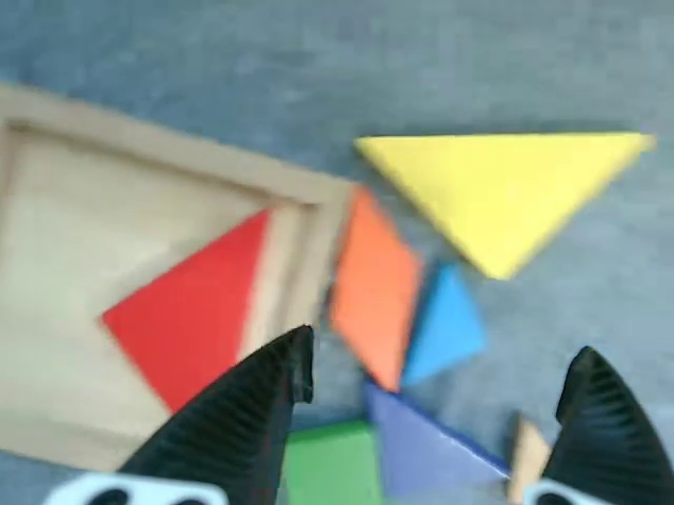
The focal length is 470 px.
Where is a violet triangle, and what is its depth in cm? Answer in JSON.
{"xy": [427, 447], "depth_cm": 18.3}
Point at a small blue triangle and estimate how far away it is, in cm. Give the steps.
Location: (445, 326)
Edges: (414, 322), (483, 338)
Apparent size = sqrt((483 - 414)^2 + (338 - 322)^2) = 71 px
True size: about 2.5 cm
Depth = focal length * true size / apparent size = 470 * 2.5 / 71 = 16.5 cm
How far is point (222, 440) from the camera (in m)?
0.084
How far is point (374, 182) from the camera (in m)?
0.165
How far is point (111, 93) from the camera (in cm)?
15.7
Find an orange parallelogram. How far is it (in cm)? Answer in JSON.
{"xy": [375, 288], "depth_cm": 16.2}
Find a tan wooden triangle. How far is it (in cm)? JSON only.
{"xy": [526, 458], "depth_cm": 18.4}
